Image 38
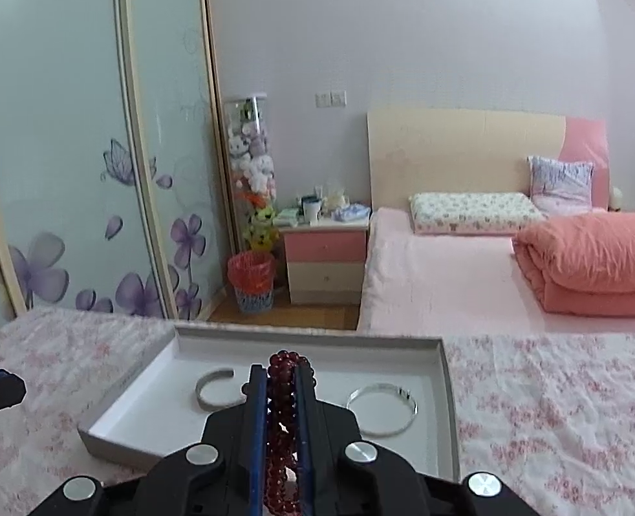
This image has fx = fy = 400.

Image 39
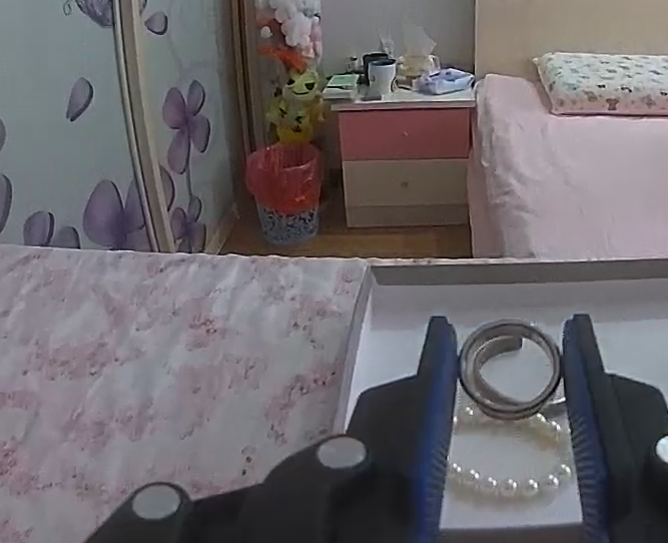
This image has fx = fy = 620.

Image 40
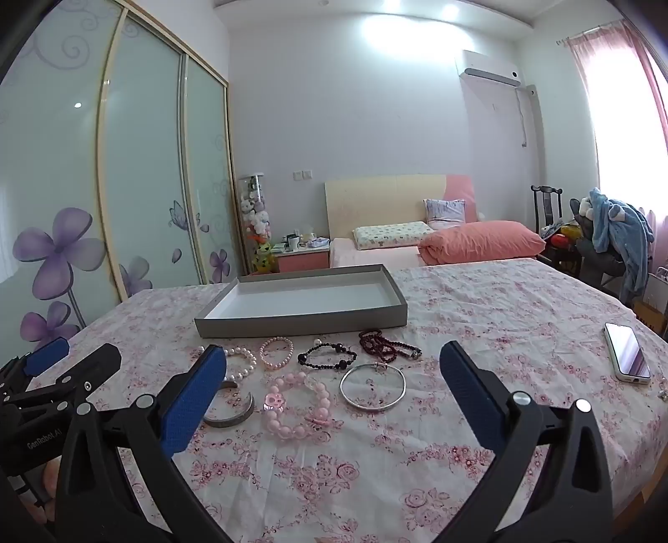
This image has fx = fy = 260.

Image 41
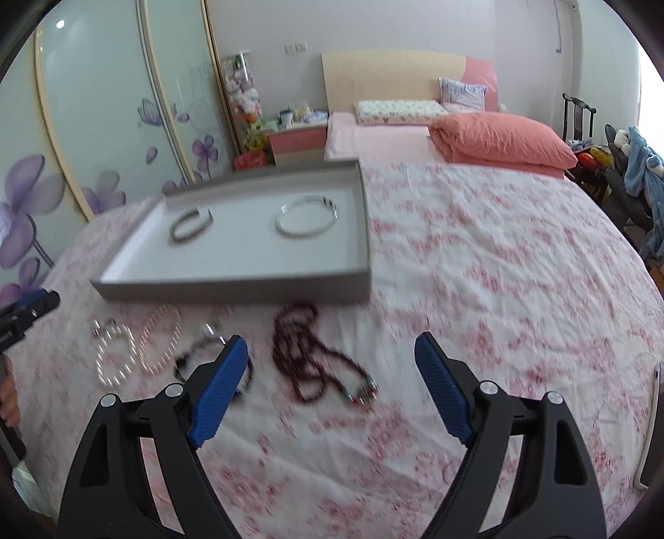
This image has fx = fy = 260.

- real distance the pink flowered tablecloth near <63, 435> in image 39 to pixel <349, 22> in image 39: 208 centimeters
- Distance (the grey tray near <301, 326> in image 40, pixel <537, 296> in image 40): 42 centimeters
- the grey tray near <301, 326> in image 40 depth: 35 centimeters
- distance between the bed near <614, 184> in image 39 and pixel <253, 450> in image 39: 119 centimeters
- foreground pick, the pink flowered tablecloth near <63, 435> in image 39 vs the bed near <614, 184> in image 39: the pink flowered tablecloth
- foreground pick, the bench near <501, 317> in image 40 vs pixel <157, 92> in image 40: the bench near <501, 317> in image 40
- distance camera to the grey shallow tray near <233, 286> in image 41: 18 centimeters
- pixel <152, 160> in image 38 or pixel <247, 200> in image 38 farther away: pixel <247, 200> in image 38
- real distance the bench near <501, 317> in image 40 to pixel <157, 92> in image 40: 192 centimeters
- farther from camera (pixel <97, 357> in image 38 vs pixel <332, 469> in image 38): pixel <97, 357> in image 38
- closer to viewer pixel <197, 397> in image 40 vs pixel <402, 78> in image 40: pixel <197, 397> in image 40
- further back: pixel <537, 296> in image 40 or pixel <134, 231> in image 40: pixel <134, 231> in image 40
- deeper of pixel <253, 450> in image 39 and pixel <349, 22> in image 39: pixel <349, 22> in image 39
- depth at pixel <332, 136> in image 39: 211 centimeters
